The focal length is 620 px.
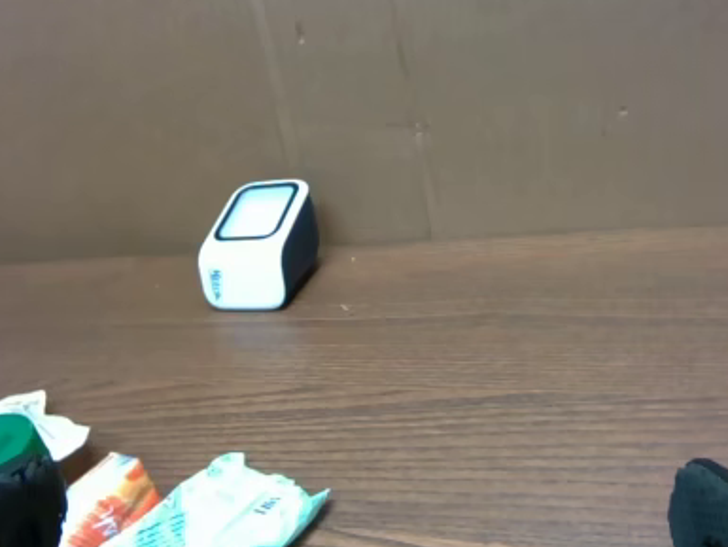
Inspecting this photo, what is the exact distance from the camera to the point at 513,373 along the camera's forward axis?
424 mm

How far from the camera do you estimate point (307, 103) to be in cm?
64.1

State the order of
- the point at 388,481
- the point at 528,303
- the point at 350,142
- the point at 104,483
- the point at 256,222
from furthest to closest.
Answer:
the point at 350,142 → the point at 256,222 → the point at 528,303 → the point at 388,481 → the point at 104,483

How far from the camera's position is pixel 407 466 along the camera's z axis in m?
0.363

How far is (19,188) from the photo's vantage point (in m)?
0.847

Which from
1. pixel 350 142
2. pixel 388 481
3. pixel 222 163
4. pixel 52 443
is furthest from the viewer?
pixel 222 163

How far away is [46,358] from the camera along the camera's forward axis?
58.3 cm

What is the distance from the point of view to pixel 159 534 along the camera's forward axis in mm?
309

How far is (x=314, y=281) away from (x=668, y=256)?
13.04 inches

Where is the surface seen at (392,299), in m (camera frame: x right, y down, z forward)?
(0.026, 0.024, 0.554)

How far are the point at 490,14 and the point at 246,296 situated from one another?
1.122 feet

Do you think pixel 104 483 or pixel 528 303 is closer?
pixel 104 483

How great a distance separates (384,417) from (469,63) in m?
0.345

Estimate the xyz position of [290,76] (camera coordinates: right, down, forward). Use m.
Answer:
(-0.076, -0.204, 0.634)

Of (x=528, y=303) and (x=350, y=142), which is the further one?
(x=350, y=142)

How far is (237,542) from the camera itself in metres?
0.309

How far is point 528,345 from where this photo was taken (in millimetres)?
451

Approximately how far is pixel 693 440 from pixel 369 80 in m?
0.432

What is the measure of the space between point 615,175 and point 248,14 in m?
0.396

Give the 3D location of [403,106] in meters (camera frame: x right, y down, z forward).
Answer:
(0.040, -0.166, 0.610)

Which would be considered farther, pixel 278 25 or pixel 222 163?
pixel 222 163

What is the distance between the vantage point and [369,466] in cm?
36.9

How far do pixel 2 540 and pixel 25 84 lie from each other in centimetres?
81.4
